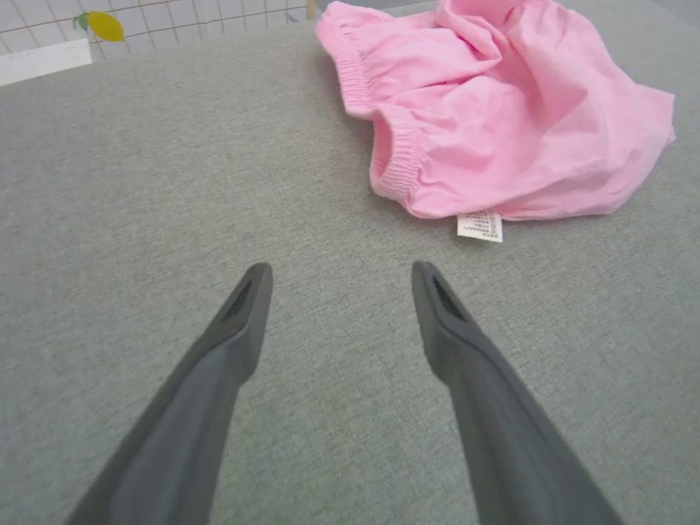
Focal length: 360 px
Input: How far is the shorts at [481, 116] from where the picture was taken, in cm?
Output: 22.8 centimeters
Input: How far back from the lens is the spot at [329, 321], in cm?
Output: 17.5 centimeters
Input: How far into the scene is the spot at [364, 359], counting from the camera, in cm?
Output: 17.0 centimeters
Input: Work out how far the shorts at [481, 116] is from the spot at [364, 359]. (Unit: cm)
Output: 16.9 centimeters
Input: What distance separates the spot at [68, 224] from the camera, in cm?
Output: 18.0 centimeters
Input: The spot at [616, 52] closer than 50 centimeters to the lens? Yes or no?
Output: yes
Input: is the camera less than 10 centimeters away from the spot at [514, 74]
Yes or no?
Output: no
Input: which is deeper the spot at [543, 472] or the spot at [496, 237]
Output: the spot at [496, 237]
